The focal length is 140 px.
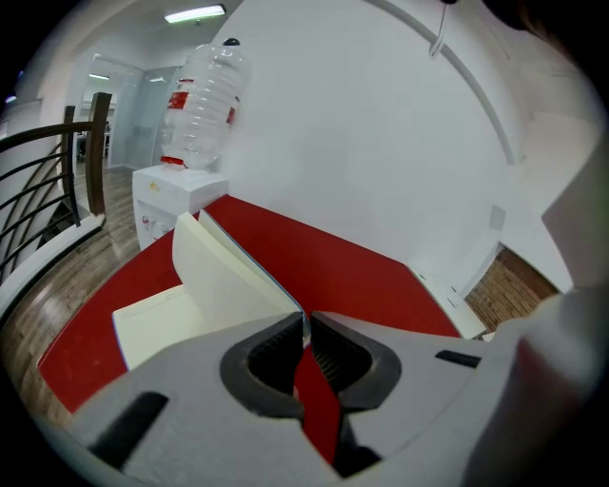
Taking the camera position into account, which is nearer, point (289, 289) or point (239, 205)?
point (289, 289)

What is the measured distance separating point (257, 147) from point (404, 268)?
3.245 feet

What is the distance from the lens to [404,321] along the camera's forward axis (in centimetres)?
36.5

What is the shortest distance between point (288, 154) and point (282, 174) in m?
0.091

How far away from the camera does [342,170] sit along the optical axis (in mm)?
592

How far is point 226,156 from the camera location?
1.768ft

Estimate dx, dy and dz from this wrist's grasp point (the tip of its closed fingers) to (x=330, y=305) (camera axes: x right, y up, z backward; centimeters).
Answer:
(5.6, -10.2, -21.9)

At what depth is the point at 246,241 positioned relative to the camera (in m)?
0.406

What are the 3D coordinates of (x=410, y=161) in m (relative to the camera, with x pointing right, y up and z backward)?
(0.521, 0.397, -0.556)

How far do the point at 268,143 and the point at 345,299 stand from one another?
65.0 cm

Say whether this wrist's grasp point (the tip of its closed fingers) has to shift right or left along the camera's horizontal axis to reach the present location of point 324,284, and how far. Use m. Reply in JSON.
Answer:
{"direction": "right", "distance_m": 0.046}

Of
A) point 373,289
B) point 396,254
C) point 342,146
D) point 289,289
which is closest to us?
point 289,289

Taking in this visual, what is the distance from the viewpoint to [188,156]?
37.1 centimetres

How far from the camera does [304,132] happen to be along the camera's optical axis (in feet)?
1.677

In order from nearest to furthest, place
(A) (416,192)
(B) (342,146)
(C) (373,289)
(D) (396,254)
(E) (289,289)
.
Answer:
(E) (289,289), (C) (373,289), (B) (342,146), (A) (416,192), (D) (396,254)

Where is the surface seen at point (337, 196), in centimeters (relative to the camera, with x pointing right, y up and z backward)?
(15.5, 21.6, -65.2)

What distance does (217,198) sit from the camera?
21.19 inches

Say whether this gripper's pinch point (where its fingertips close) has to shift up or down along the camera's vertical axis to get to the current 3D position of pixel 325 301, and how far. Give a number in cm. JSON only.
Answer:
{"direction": "down", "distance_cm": 9.2}

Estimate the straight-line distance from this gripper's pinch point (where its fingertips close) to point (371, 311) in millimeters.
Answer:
343

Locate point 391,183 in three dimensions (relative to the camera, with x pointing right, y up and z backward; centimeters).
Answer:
(42.7, 28.9, -61.3)

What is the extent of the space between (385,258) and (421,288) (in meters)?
0.254

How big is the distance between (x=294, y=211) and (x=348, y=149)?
376mm

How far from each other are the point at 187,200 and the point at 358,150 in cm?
67.7

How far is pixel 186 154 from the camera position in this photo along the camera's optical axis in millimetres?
362

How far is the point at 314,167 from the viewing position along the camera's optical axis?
23.07 inches

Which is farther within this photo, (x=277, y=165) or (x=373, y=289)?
(x=277, y=165)

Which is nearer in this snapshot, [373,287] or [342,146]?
[373,287]
